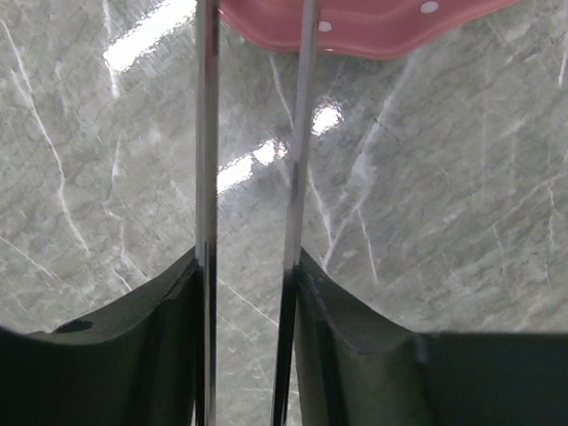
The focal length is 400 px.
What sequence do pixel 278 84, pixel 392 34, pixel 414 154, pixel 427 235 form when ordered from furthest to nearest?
pixel 427 235 → pixel 414 154 → pixel 278 84 → pixel 392 34

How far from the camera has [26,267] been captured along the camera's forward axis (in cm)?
24.8

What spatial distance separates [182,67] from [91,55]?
43 millimetres

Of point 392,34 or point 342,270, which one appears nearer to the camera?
point 392,34

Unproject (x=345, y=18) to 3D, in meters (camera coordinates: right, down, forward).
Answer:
(0.026, -0.081, 0.166)

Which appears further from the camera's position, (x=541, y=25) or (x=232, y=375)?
(x=232, y=375)

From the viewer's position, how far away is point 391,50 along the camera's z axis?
162mm

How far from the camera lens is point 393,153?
211mm

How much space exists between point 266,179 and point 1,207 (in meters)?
0.16

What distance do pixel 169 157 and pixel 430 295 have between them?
184 millimetres

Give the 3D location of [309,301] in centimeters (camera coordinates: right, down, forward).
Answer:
(0.6, 2.1, 9.6)

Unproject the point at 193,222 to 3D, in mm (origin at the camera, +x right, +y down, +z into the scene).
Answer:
(-53, 5, 232)

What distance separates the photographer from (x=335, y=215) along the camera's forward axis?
9.08 inches

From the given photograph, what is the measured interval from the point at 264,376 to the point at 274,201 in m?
0.15

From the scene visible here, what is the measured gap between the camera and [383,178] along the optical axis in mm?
219

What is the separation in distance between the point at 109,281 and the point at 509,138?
0.25 metres

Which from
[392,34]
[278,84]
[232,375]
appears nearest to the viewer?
[392,34]

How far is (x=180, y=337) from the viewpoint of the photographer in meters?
0.08

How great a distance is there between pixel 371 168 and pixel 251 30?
9.7 cm

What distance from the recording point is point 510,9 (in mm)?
177

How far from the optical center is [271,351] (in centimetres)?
29.1

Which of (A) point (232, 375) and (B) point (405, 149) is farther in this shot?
(A) point (232, 375)

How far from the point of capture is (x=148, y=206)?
0.741ft
